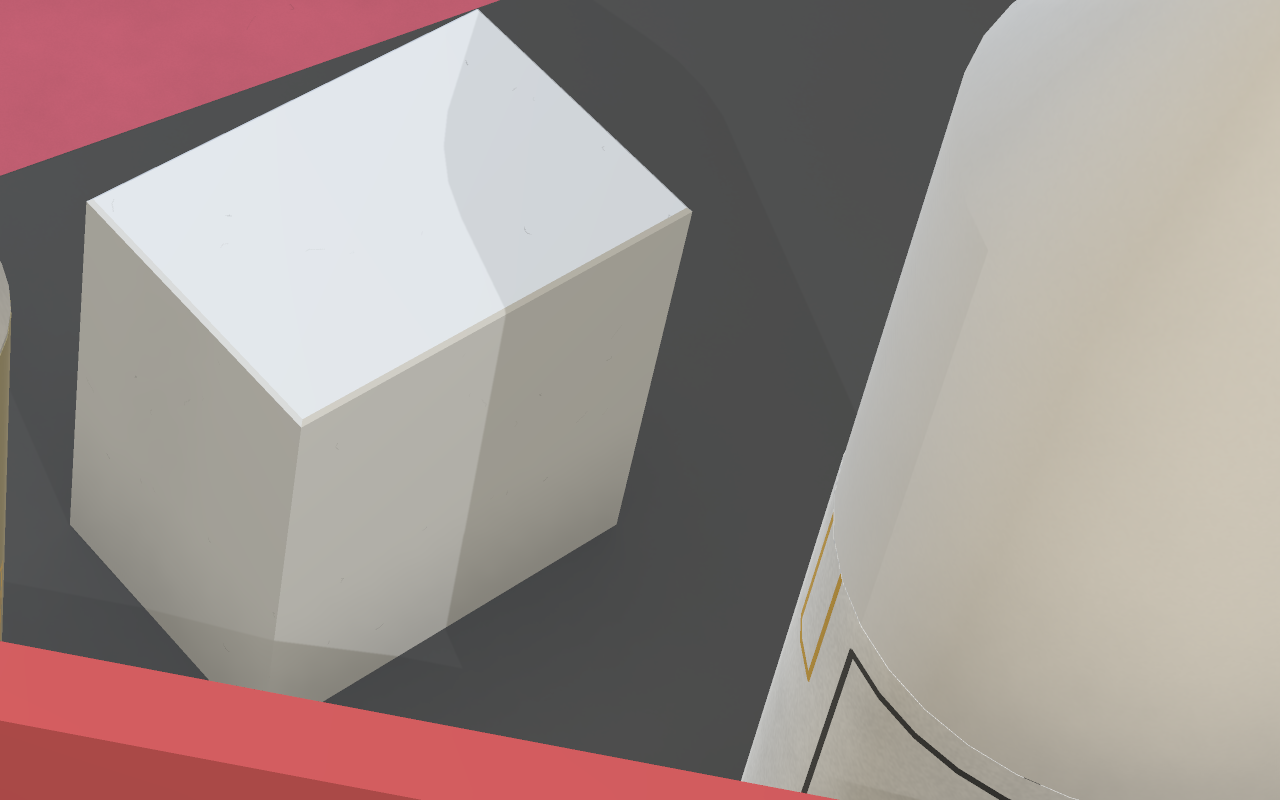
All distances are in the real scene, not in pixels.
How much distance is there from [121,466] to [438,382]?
0.073 m

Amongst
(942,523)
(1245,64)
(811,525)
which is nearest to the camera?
(1245,64)

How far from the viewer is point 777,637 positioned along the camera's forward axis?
682 millimetres

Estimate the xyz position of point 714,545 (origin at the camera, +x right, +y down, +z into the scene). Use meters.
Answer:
(0.014, 0.028, 0.694)

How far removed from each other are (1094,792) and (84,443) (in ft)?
0.793

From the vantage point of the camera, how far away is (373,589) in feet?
2.097

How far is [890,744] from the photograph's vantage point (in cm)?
49.4

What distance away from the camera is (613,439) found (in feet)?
2.184

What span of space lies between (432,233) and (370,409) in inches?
1.43

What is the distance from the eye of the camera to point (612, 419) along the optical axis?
25.96 inches

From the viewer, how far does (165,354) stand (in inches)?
23.92

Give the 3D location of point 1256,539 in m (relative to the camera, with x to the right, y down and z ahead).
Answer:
(0.074, 0.017, 0.432)

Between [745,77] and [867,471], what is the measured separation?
12.04 inches

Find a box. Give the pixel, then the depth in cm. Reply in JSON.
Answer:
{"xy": [367, 360], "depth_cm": 59.1}

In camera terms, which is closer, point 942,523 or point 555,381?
point 942,523

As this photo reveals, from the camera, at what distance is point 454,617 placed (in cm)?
67.1

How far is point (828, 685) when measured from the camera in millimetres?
506

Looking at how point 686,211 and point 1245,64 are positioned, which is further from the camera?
point 686,211
